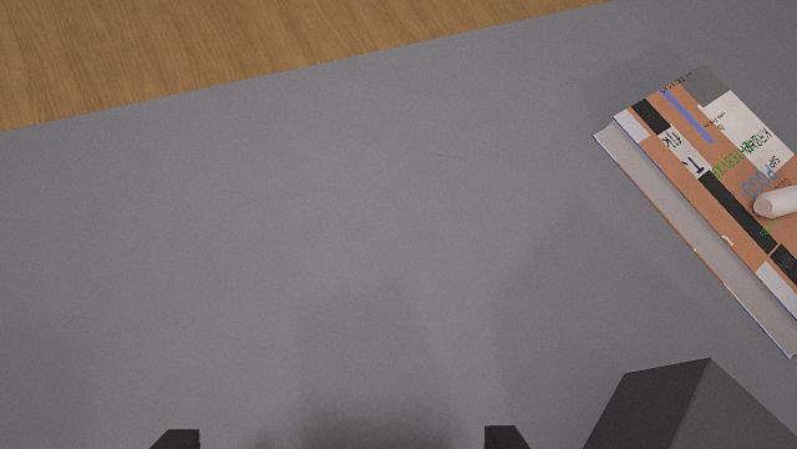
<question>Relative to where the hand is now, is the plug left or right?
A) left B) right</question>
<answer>B) right</answer>
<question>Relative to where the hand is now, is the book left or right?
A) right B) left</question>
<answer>A) right</answer>
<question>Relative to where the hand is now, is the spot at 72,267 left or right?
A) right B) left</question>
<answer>B) left</answer>
